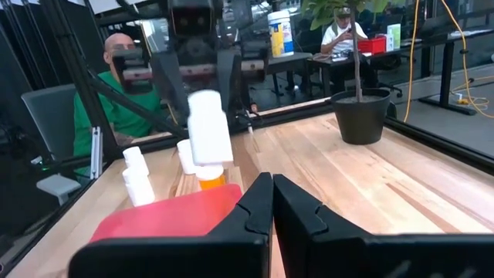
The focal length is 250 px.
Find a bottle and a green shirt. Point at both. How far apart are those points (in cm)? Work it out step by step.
Bottle: at (206, 120), depth ≈ 24.4 cm
Green shirt: at (131, 126), depth ≈ 142.0 cm
Offset in the image plane ≈ 64.6 cm
Depth offset = 142.0 - 24.4 = 117.6 cm
Straight-line distance = √(offset in the image plane² + depth offset²) = √(64.6² + 117.6²) = 134.2 cm
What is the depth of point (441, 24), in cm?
286.6
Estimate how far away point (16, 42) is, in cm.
189.9
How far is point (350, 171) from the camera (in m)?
0.457
